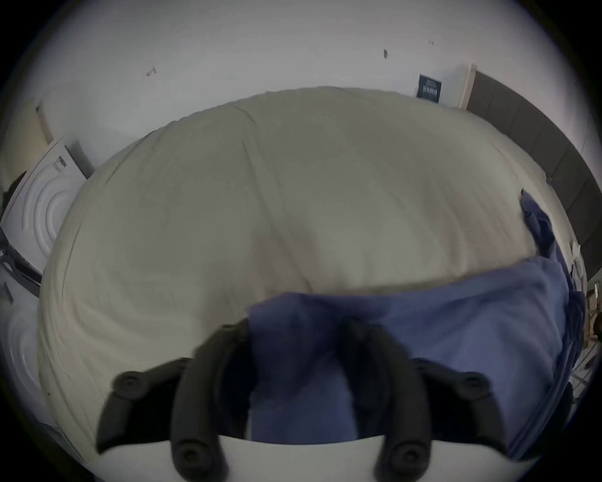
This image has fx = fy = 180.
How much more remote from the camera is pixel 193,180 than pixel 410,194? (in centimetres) Roughly 3.9 cm farther from the camera.
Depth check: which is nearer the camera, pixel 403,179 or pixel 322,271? That would be pixel 322,271.
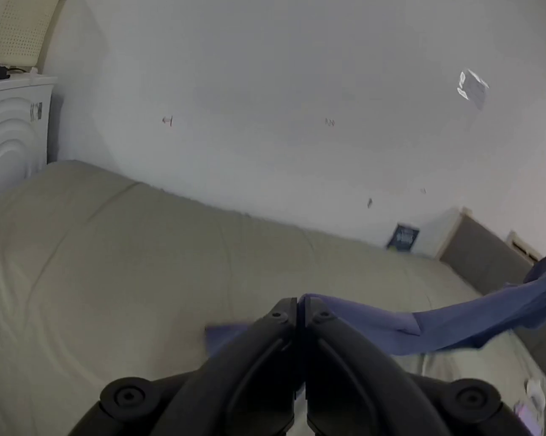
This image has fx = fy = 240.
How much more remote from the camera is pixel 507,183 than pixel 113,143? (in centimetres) Roughly 14.1 cm farther from the camera.
